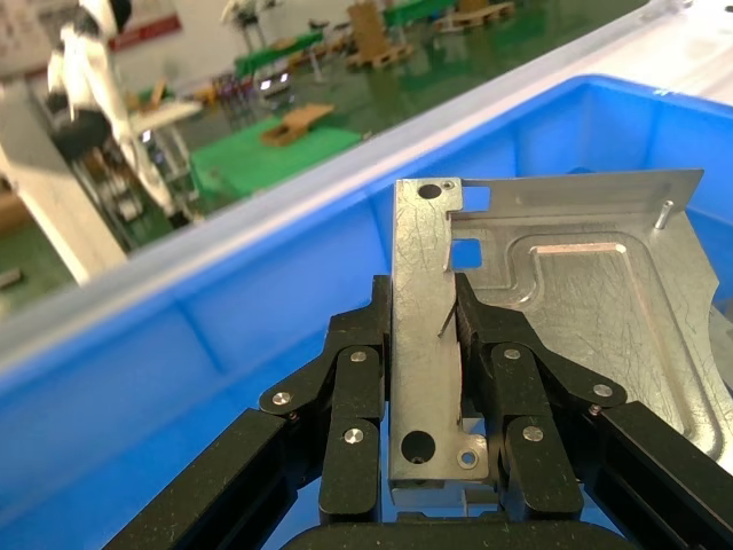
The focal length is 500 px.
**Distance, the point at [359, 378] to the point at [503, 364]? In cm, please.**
roughly 3.4 centimetres

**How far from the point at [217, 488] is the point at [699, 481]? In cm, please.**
roughly 8.2 centimetres

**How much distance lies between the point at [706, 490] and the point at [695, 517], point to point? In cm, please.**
roughly 0.5 centimetres

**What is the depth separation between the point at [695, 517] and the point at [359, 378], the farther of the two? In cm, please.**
roughly 3.3 centimetres

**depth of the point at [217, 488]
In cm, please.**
roughly 8.5 centimetres

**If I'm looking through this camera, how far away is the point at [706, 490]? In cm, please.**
roughly 8.0 centimetres

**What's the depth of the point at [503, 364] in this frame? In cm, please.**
roughly 11.5 centimetres

